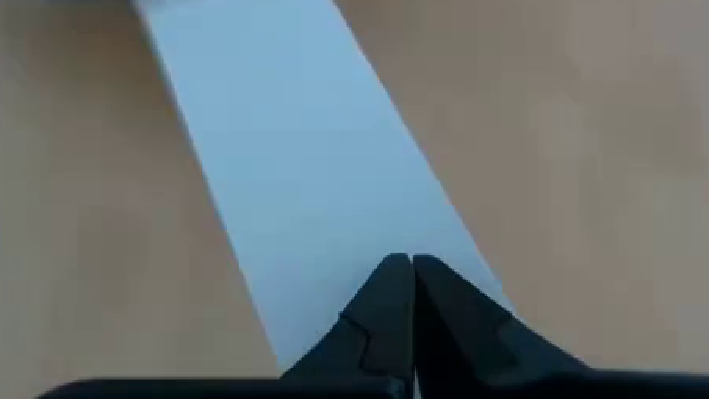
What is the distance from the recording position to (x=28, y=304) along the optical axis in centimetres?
15.7

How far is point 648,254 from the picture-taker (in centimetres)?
14.3

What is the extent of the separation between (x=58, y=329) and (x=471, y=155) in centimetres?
13.6

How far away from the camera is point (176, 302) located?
0.152m

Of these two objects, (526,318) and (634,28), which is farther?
(634,28)

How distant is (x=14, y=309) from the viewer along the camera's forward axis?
0.157 meters

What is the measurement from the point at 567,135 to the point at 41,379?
0.567 ft

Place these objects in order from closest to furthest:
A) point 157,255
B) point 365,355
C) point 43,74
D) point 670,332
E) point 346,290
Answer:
point 365,355 → point 346,290 → point 670,332 → point 157,255 → point 43,74

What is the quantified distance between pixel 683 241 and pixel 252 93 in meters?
0.127

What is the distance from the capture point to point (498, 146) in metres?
0.157

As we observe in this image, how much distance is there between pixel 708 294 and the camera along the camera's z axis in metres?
0.138

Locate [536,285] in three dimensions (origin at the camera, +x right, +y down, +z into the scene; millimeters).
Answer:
(51, 24, 144)

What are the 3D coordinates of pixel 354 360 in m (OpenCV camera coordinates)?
(0.000, 0.020, 0.063)

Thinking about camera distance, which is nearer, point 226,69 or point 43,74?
point 226,69

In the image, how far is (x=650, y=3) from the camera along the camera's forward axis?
16.6 centimetres

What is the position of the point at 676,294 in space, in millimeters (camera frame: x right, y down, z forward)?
(88, 26, 139)

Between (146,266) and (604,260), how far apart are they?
135 mm

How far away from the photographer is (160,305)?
0.153m

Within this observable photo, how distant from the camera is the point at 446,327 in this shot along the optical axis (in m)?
0.073

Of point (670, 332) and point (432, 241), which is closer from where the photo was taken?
point (432, 241)

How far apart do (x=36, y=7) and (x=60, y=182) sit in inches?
2.98

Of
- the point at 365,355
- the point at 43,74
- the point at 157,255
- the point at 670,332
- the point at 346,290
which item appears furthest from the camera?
the point at 43,74

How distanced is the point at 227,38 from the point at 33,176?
0.084m
